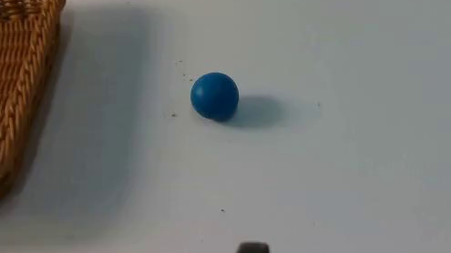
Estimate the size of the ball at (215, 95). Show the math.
Real size ≈ 4.3 cm
Endpoints: (215, 72), (215, 121)
Size in the image = 121 - 72 = 49 px
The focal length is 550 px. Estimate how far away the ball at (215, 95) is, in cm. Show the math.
Depth = focal length * real size / size in the image = 550 * 4.3 / 49 = 48.3 cm
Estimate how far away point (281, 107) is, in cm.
50.3
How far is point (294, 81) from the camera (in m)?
0.527
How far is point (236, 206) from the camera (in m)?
0.429
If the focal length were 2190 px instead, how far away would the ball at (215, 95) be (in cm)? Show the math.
Depth = focal length * real size / size in the image = 2190 * 4.3 / 49 = 192.2 cm
